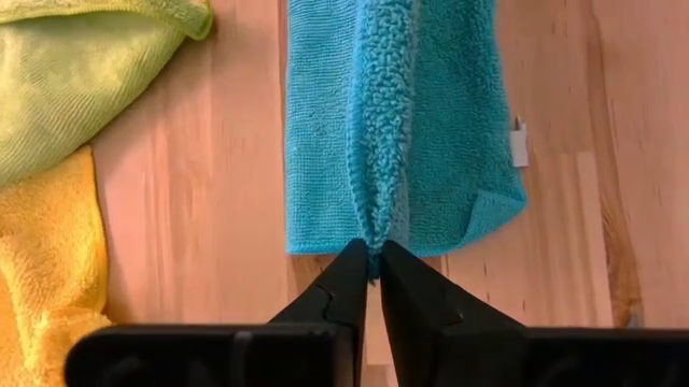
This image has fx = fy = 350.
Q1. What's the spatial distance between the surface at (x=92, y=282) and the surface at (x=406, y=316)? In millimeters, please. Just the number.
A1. 210

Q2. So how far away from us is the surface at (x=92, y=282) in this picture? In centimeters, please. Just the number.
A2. 20.4

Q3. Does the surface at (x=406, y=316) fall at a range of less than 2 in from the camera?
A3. Nope

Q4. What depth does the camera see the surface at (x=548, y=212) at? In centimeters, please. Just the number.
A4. 20.3

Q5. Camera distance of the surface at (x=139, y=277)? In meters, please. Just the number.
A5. 0.210

